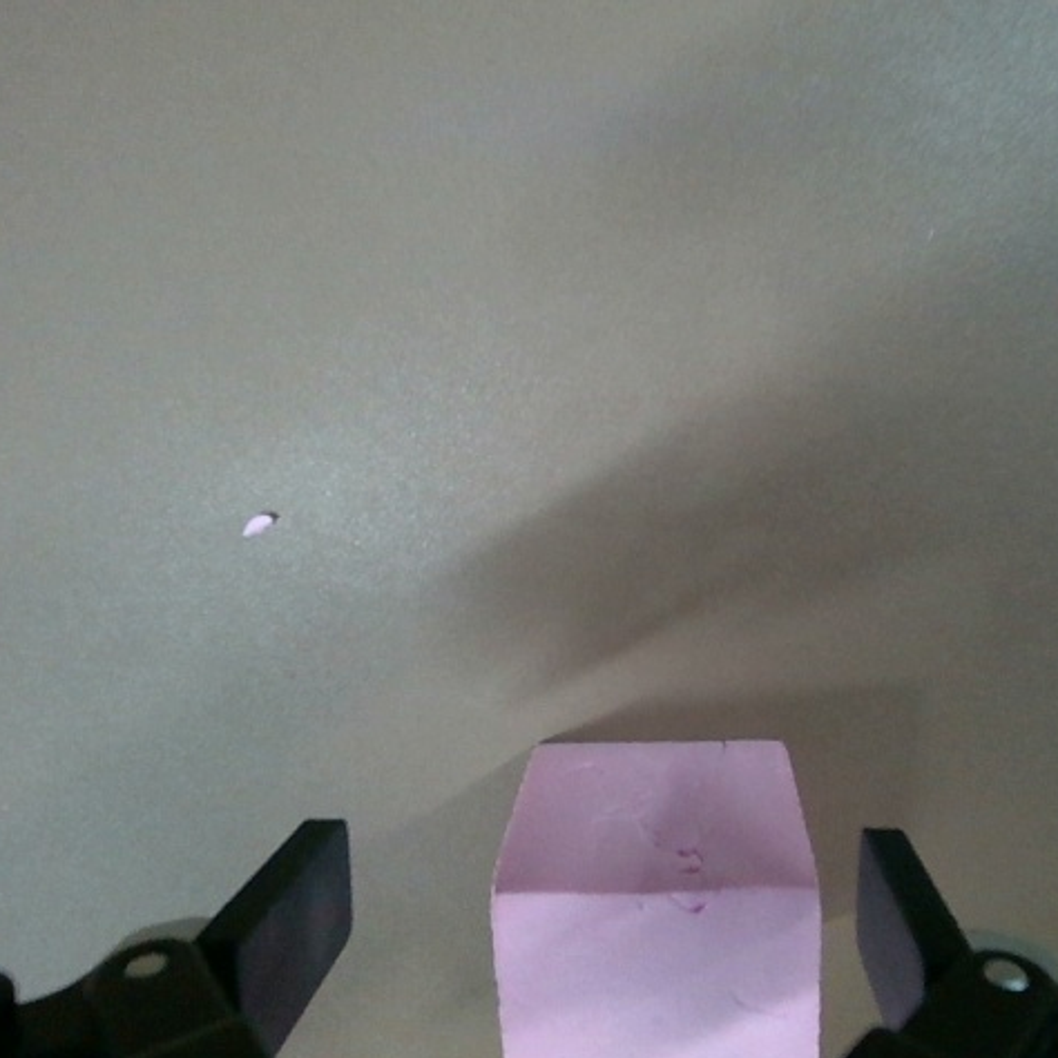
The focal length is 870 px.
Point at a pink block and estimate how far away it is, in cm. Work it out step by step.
Position in the image: (657, 920)
Edges: (492, 906), (818, 906)
Apparent size = 818 - 492 = 326 px
Actual size ≈ 6.3 cm
Depth = focal length · actual size / apparent size = 870 · 6.3 / 326 = 16.8 cm
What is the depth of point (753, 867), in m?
0.171
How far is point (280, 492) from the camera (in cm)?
20.6
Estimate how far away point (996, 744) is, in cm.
22.2
